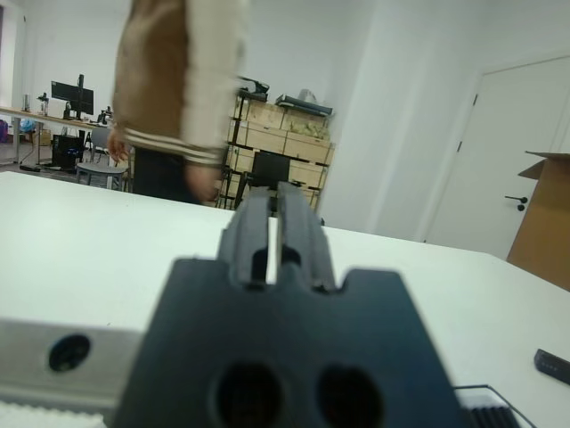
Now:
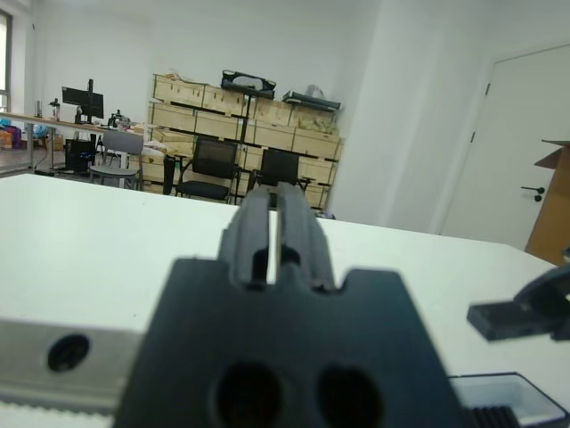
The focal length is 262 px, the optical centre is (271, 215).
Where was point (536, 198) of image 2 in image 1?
[519, 207]
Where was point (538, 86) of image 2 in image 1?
[524, 98]
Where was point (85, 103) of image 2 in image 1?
[74, 99]
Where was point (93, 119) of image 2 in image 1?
[83, 115]
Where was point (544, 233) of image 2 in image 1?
[526, 242]
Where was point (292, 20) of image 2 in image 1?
[287, 24]
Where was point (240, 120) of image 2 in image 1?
[233, 122]
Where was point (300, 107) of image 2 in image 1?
[293, 111]
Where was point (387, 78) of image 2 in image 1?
[379, 86]
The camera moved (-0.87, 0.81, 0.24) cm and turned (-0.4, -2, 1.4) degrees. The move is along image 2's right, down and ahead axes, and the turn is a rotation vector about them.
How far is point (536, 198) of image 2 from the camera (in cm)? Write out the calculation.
Match in image 1: (519, 207)
Lens distortion: too large to triangulate
Depth by eye ≈ 185.5 cm
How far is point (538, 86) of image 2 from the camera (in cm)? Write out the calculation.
Match in image 1: (524, 98)
Lens distortion: too large to triangulate
Depth by eye ≈ 192.4 cm
